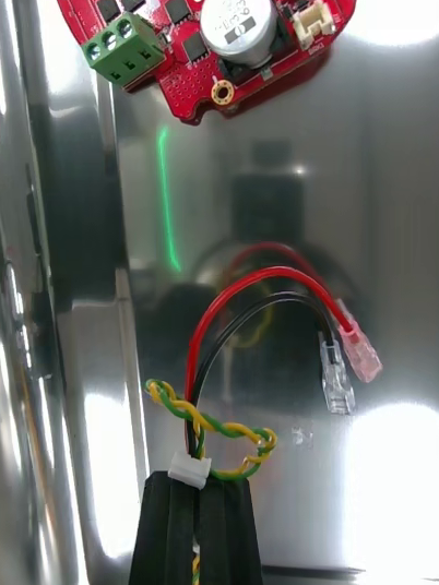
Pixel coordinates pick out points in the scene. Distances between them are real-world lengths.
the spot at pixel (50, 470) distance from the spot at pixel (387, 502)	11 centimeters
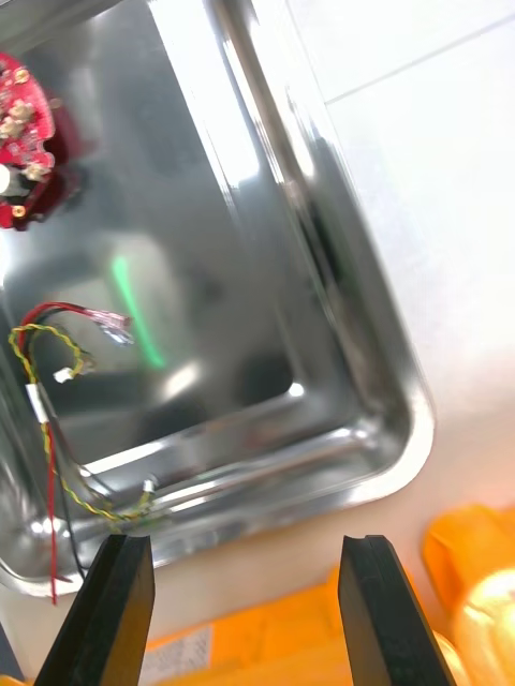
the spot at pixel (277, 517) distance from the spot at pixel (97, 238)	18 centimeters
